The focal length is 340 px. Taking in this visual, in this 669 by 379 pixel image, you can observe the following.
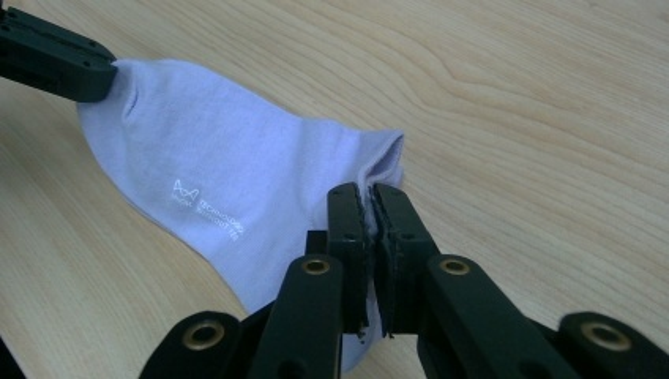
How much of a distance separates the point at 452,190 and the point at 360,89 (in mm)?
79

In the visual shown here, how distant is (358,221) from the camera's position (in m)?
0.09

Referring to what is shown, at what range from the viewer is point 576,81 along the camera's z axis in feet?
0.61

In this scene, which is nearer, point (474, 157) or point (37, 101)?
point (474, 157)

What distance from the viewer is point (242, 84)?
0.688ft

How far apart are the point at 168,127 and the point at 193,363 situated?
14.0 cm

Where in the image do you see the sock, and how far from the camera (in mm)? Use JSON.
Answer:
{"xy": [237, 190], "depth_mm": 166}

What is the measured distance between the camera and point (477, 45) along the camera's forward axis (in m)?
0.20

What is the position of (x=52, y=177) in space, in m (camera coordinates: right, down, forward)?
(-0.161, -0.007, 0.195)

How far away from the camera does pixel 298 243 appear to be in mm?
144

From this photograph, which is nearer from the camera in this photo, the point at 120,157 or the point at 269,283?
the point at 269,283

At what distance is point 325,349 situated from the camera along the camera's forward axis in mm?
50

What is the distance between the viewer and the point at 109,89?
0.16 meters

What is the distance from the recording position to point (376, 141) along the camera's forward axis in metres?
0.14

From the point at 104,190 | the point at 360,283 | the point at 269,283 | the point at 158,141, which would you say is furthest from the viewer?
the point at 104,190

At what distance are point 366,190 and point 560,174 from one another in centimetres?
10.9

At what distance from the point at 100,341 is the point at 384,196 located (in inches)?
5.83

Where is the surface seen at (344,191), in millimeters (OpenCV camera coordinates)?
(3, 1, 105)
